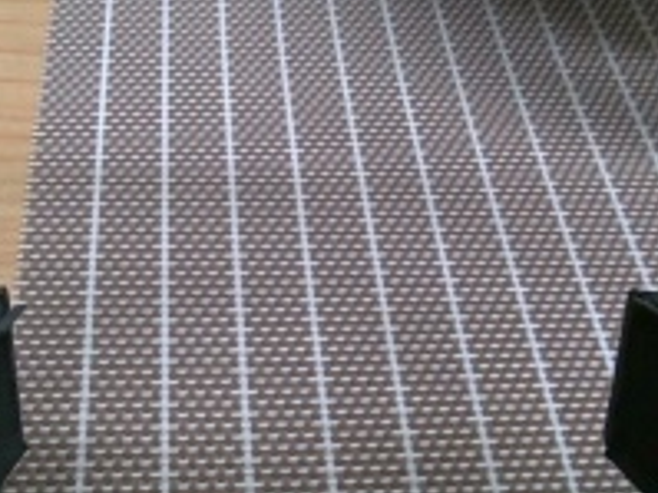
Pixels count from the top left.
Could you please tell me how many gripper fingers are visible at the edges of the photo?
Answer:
Two gripper fingers are visible, one on each side.
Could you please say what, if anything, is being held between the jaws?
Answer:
Nothing appears to be held between the jaws.
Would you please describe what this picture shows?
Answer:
The picture shows a brownish-grey woven mat with pale stripes lying on a light wooden surface, with dark gripper fingers at the left and right edges.
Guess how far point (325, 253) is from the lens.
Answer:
134 millimetres
